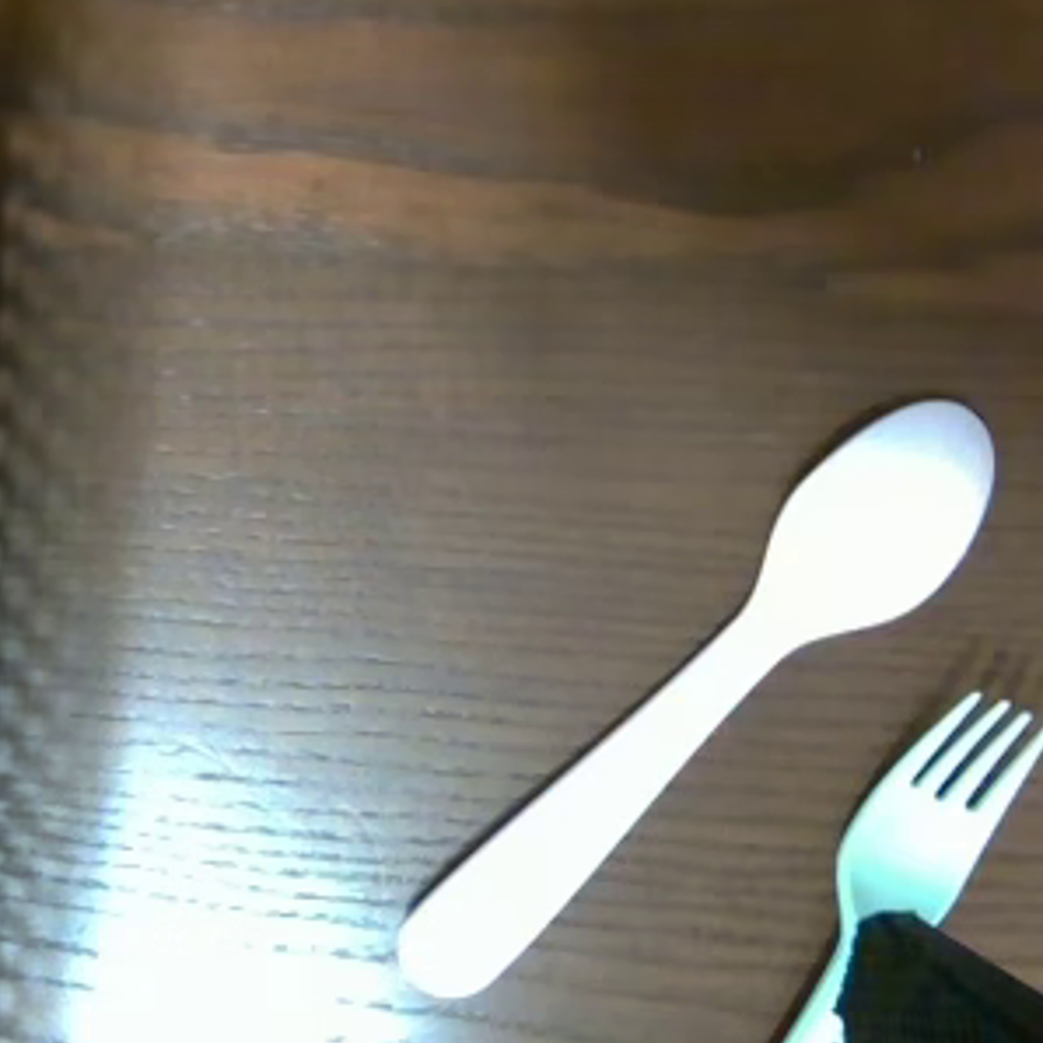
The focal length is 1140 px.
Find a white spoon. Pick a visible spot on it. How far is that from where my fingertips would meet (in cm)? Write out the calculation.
Where the fingertips would meet: pixel (365, 990), depth ≈ 9.5 cm
White spoon: pixel (880, 519), depth ≈ 22.3 cm
Forward = object depth - fingertip depth = 22.3 - 9.5 = 12.8 cm
Right of the fingertips ≈ 10.1 cm
Down from the fingertips ≈ -4.5 cm
Straight-line distance = √(forward² + right² + down²) = √(12.8² + 10.1² + (-4.5)²) = 16.9 cm
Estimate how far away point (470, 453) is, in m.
0.231
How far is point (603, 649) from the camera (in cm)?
23.4
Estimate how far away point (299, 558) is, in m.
0.236
